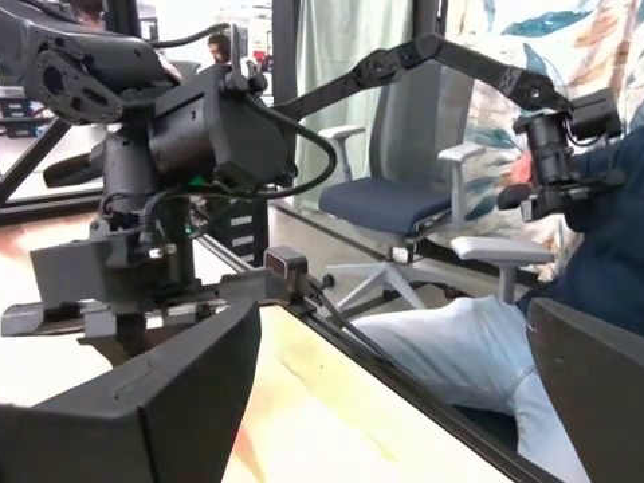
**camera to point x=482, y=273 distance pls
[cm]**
204.3 cm

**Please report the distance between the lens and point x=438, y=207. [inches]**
67.9 in

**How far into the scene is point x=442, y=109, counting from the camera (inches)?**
79.9 in

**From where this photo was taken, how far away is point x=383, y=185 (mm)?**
1979 mm

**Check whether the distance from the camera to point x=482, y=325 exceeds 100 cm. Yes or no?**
no

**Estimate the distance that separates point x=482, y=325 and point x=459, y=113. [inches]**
59.0 in

